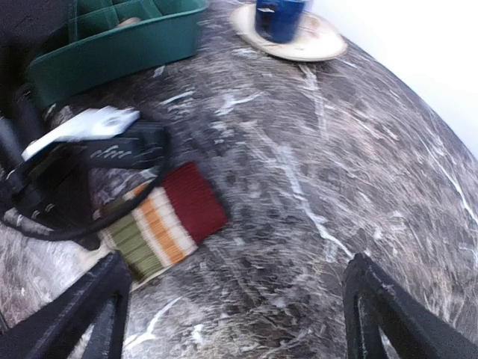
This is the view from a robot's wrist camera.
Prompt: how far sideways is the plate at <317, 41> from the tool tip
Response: Measured sideways from the fingers, the position of the plate at <317, 41> is 5.4 inches to the right.

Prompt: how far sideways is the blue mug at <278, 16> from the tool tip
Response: Measured sideways from the fingers, the position of the blue mug at <278, 16> is 2.5 inches to the right.

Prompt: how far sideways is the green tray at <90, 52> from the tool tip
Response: Measured sideways from the fingers, the position of the green tray at <90, 52> is 6.9 inches to the left.

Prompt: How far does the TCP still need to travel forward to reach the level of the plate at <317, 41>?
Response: Along the gripper's pointing direction, the plate at <317, 41> lies ahead of the fingertips by 15.3 inches.

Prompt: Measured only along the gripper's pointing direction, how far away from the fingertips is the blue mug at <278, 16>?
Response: Projected onto the approach axis, the distance from the fingertips to the blue mug at <278, 16> comes to 14.1 inches.

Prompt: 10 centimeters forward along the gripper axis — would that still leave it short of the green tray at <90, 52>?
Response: yes

